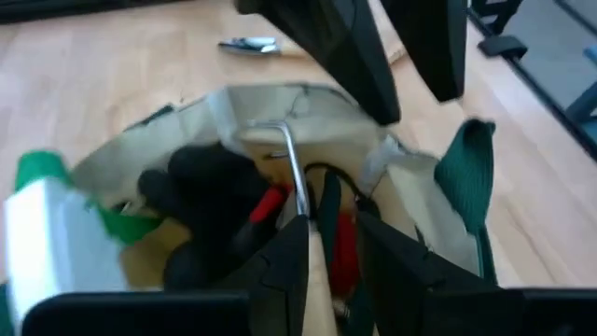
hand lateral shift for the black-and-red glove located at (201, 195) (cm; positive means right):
-6
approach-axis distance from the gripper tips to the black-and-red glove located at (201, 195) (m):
0.04
